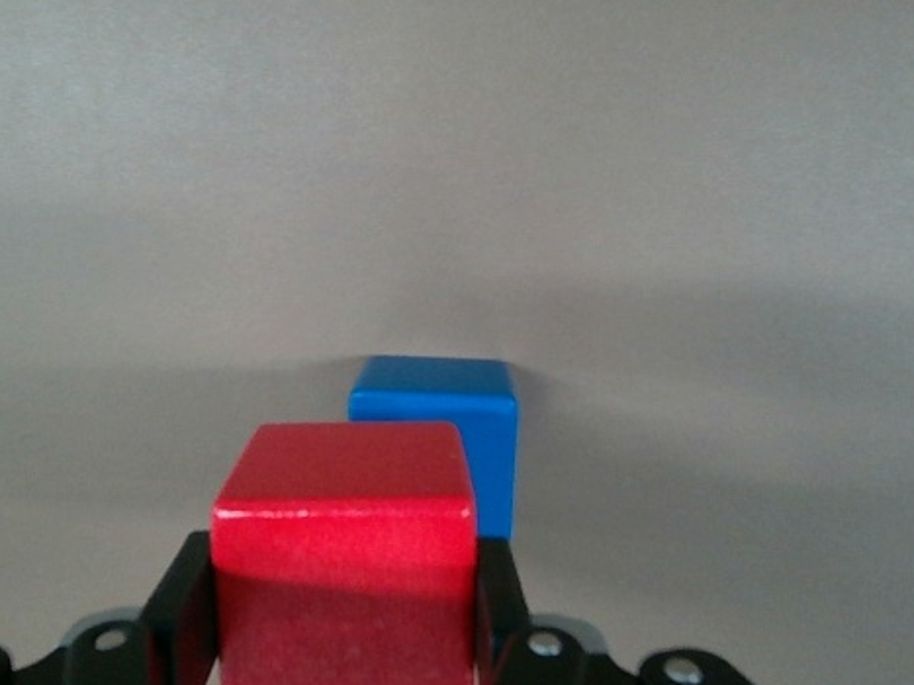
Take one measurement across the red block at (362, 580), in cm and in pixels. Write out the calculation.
Physical size ≈ 4.7 cm
Edges: (218, 582), (472, 579)
Size in the image = √((472 − 218)² + (582 − 579)²) = 254 px
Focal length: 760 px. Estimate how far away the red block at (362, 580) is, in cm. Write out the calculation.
Depth = focal length × physical size ÷ size in the image = 760 × 4.7 ÷ 254 = 14.1 cm
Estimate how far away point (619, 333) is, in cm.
25.8
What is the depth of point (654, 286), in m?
0.255
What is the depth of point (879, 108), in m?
0.243
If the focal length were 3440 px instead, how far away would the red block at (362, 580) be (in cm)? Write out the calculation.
Depth = focal length × physical size ÷ size in the image = 3440 × 4.7 ÷ 254 = 63.7 cm
